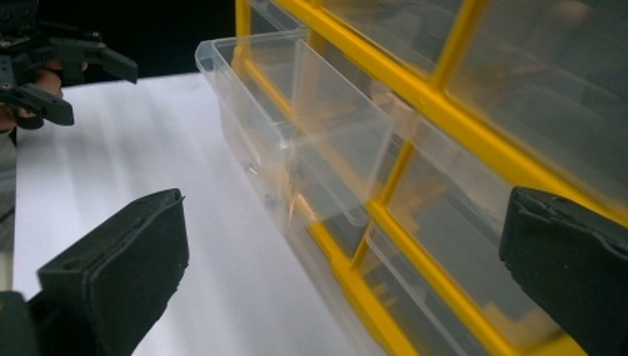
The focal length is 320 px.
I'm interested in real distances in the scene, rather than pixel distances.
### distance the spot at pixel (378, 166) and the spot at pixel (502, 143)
7.7 cm.

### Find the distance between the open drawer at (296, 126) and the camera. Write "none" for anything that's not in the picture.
29.1 cm.

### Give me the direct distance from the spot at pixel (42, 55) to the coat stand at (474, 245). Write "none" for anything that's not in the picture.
none

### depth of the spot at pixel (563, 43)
12.6 cm.

